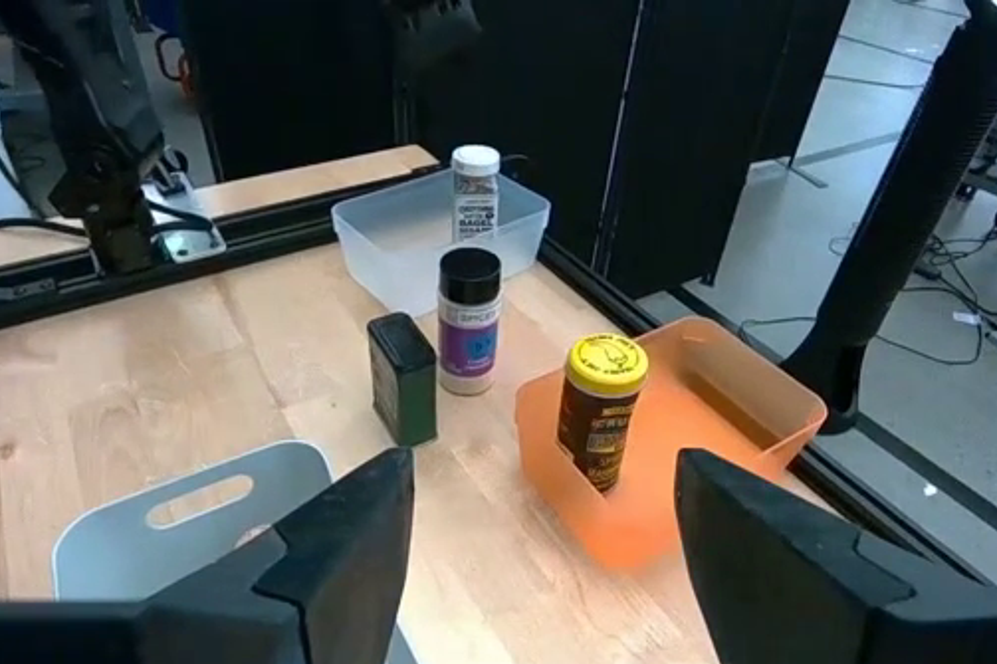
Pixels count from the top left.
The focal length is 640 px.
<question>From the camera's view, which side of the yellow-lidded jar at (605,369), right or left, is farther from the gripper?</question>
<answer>right</answer>
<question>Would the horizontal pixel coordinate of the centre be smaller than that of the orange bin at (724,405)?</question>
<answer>yes</answer>
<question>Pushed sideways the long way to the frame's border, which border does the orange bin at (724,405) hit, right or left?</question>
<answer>left</answer>
